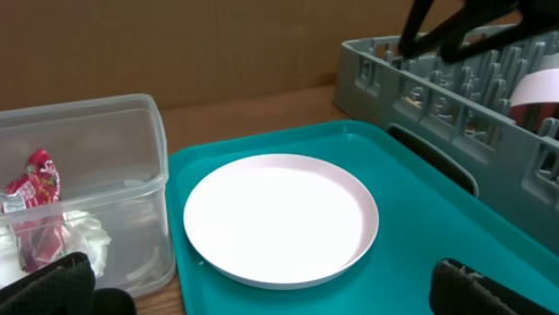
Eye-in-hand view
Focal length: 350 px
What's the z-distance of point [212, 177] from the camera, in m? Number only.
0.387
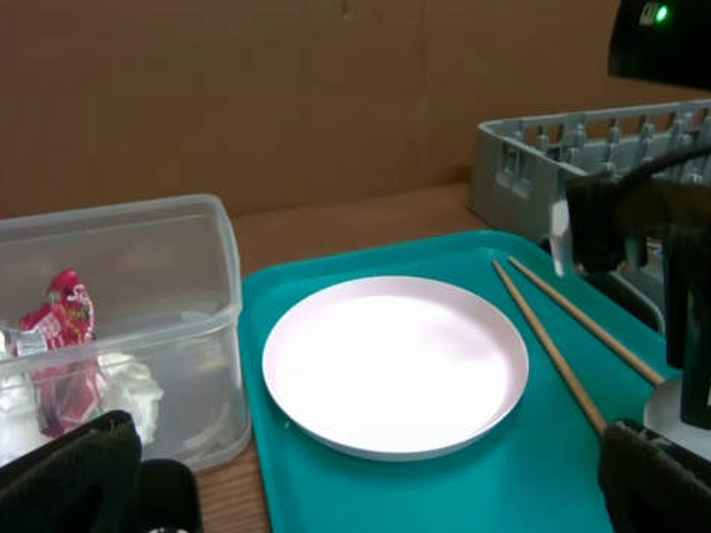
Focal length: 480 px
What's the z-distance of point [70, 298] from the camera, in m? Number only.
0.339
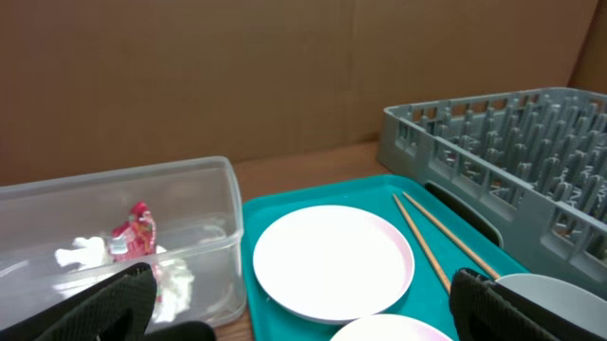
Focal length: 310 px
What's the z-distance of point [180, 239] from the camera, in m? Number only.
0.419
